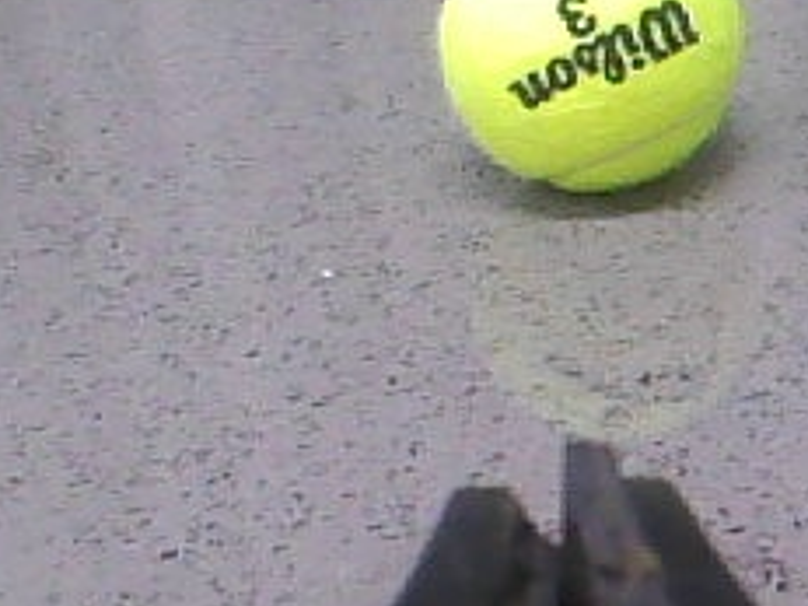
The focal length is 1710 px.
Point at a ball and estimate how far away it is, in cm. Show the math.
Location: (592, 29)
Edge pixels: (442, 1), (741, 76)
Size in pixels = √((741 - 442)² + (76 - 1)²) = 308 px
Actual size ≈ 6.8 cm
Depth = focal length · actual size / size in pixels = 1710 · 6.8 / 308 = 37.8 cm
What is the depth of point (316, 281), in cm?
36.5
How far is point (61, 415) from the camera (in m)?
0.324
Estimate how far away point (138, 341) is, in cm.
34.8
